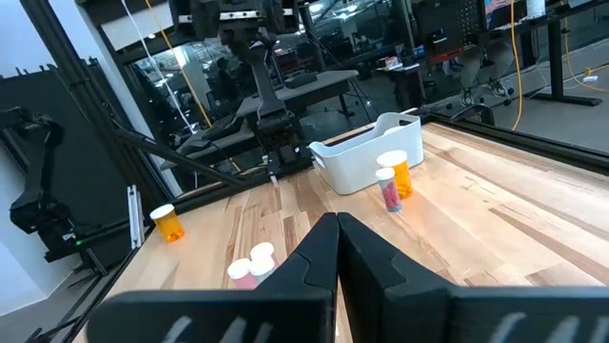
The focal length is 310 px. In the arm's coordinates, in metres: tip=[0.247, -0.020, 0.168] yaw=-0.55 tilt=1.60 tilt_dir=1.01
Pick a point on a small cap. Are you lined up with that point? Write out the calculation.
Small cap: at (238, 271)
Going straight down, the gripper lands: below the image
Offset right in the image ~ -0.135 m
Offset up in the image ~ 0.187 m
Image right, in the arm's axes = (cos(yaw), sin(yaw)) = (cos(-0.55), sin(-0.55)) = (0.853, -0.523)
Image up, in the arm's axes = (-sin(yaw), cos(yaw)) = (0.523, 0.853)
Move = offset right * image right + offset up * image up = -0.135 * (0.853, -0.523) + 0.187 * (0.523, 0.853) = (-0.017, 0.230) m
Goal = tip + move = (0.247, -0.020) + (-0.017, 0.230) = (0.230, 0.210) m
Distance to move = sqrt((-0.017)**2 + 0.230**2) = 0.231 m
Lined up (within 0.02 m)? 0.231 >= 0.02, so no
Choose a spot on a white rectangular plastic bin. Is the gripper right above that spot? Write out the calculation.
White rectangular plastic bin: at (345, 165)
Going straight down, the gripper lands: below the image
Offset right in the image ~ 0.013 m
Offset up in the image ~ 0.401 m
Image right, in the arm's axes = (cos(yaw), sin(yaw)) = (cos(-0.55), sin(-0.55)) = (0.853, -0.523)
Image up, in the arm's axes = (-sin(yaw), cos(yaw)) = (0.523, 0.853)
Move = offset right * image right + offset up * image up = 0.013 * (0.853, -0.523) + 0.401 * (0.523, 0.853) = (0.221, 0.335) m
Goal = tip + move = (0.247, -0.020) + (0.221, 0.335) = (0.468, 0.315) m
Distance to move = sqrt(0.221**2 + 0.335**2) = 0.401 m
Lined up (within 0.02 m)? 0.401 >= 0.02, so no
